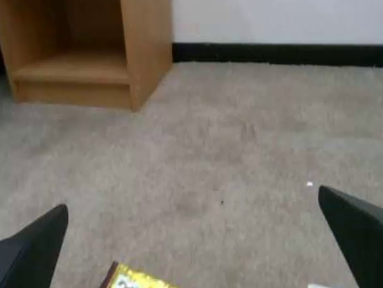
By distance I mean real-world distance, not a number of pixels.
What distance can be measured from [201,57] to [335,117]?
1.518 feet

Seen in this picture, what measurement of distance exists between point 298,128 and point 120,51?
548 millimetres

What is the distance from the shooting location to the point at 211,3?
3.244 ft

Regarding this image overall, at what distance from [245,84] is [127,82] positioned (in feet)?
1.06

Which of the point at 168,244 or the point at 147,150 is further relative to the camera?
the point at 147,150

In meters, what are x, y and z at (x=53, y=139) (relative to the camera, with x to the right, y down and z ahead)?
(-0.321, -0.008, 0.718)

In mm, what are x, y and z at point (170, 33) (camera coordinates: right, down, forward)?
(-69, -260, 1016)

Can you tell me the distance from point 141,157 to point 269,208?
267 mm

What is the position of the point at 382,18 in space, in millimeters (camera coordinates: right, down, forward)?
(508, -250, 894)

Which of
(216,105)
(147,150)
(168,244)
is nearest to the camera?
(168,244)

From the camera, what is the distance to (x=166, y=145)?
676 millimetres

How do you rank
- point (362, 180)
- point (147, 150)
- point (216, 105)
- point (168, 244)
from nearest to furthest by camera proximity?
1. point (168, 244)
2. point (362, 180)
3. point (147, 150)
4. point (216, 105)

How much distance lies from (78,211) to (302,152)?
16.63 inches

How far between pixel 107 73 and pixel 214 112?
290 millimetres

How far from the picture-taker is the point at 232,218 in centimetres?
49.5

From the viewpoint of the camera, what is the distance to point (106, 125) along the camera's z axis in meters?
0.76

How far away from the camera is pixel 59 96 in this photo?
865 millimetres

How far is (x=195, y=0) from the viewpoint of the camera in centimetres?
99.7

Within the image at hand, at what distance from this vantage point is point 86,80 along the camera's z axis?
2.692 ft

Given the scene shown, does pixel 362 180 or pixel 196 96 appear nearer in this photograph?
pixel 362 180

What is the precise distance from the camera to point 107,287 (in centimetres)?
37.9

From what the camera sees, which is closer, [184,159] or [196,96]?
[184,159]

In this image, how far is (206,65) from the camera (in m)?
1.03
